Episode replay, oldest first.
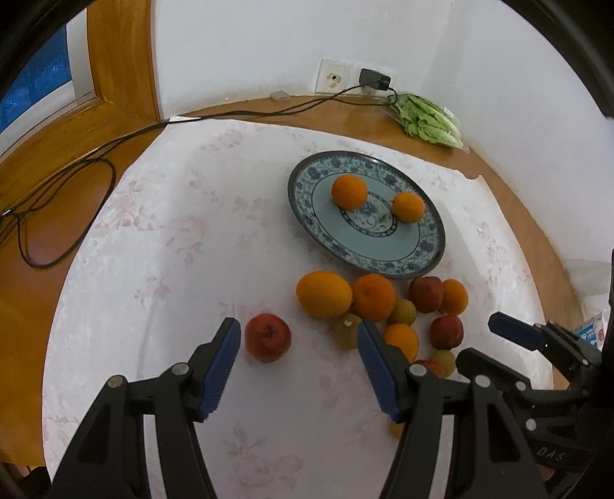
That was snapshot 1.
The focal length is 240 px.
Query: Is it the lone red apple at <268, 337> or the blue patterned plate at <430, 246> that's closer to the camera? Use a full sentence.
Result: Out of the lone red apple at <268, 337> and the blue patterned plate at <430, 246>, closest to the camera is the lone red apple.
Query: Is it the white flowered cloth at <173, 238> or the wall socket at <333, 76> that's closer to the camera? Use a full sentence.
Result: In the depth comparison of the white flowered cloth at <173, 238> and the wall socket at <333, 76>, the closer one is the white flowered cloth.
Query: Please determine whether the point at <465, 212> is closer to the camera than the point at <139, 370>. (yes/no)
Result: No.
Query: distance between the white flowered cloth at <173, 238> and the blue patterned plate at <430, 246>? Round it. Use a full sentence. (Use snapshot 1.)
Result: Going straight from the white flowered cloth at <173, 238> to the blue patterned plate at <430, 246> covers 25 centimeters.
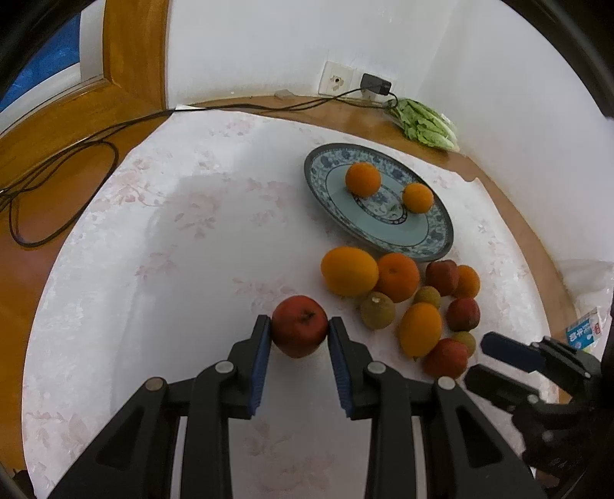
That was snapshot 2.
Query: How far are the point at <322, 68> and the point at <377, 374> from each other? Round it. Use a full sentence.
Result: The point at <322, 68> and the point at <377, 374> sit about 56 centimeters from each other.
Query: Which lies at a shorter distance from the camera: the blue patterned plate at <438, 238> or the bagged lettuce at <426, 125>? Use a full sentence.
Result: Between the blue patterned plate at <438, 238> and the bagged lettuce at <426, 125>, the lens is nearest to the blue patterned plate.
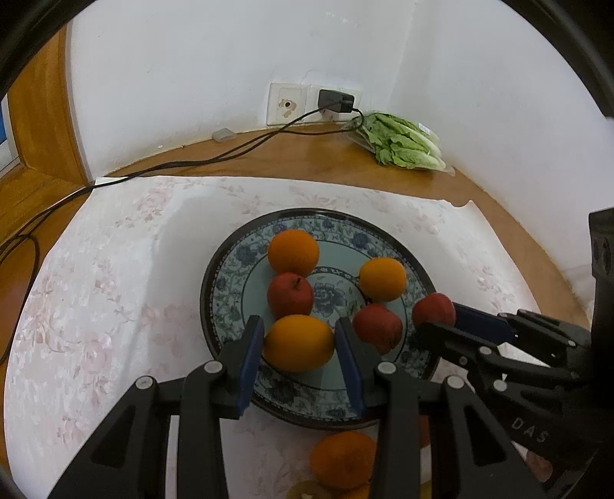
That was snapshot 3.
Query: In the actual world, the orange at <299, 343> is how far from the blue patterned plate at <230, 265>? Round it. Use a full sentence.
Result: The orange at <299, 343> and the blue patterned plate at <230, 265> are 8 centimeters apart.
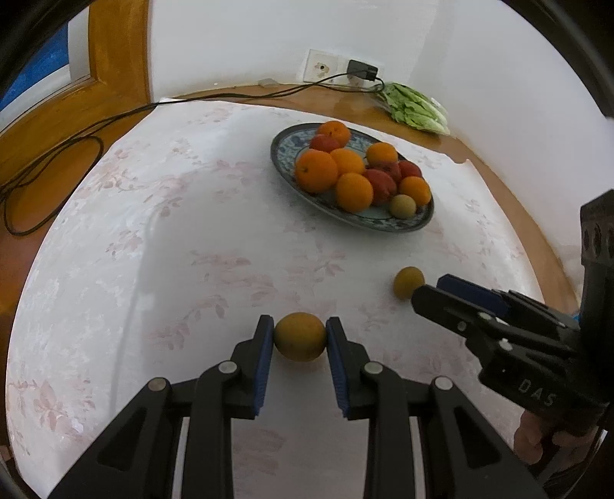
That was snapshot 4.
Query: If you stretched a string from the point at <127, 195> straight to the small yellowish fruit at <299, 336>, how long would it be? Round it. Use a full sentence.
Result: The small yellowish fruit at <299, 336> lies at a distance from the point at <127, 195> of about 18 centimeters.
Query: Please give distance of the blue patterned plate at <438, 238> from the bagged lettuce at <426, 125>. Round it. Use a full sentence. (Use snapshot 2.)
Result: A string stretched from the blue patterned plate at <438, 238> to the bagged lettuce at <426, 125> would measure 37 centimeters.
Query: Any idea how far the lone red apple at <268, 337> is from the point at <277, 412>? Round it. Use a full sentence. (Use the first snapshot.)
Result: The lone red apple at <268, 337> and the point at <277, 412> sit about 5 centimeters from each other.
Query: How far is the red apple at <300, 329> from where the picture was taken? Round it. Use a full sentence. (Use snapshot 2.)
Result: The camera is separated from the red apple at <300, 329> by 10 centimeters.
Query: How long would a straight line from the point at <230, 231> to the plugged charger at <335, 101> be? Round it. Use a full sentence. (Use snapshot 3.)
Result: A string stretched from the point at <230, 231> to the plugged charger at <335, 101> would measure 36 centimeters.
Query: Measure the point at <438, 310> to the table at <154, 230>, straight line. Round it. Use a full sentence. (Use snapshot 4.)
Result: From the point at <438, 310> to the table at <154, 230> it is 20 centimeters.
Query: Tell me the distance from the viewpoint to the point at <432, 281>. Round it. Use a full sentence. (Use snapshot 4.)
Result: The point at <432, 281> is at a depth of 18 centimeters.
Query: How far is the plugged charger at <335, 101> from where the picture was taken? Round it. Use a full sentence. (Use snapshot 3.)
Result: The distance from the camera to the plugged charger at <335, 101> comes out to 38 centimeters.
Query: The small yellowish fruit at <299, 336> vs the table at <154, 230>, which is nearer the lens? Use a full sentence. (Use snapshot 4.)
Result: Comparing the small yellowish fruit at <299, 336> with the table at <154, 230>, the nearer to the camera is the small yellowish fruit.
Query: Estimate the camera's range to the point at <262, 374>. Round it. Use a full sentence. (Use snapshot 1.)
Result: The point at <262, 374> sits 14 centimeters from the camera.
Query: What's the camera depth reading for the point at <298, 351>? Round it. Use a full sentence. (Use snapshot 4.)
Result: The point at <298, 351> has a depth from the camera of 11 centimeters.
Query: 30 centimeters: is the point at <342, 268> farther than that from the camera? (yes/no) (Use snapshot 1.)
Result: No.
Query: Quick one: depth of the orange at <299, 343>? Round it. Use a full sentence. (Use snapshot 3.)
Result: The range from the camera to the orange at <299, 343> is 11 centimeters.
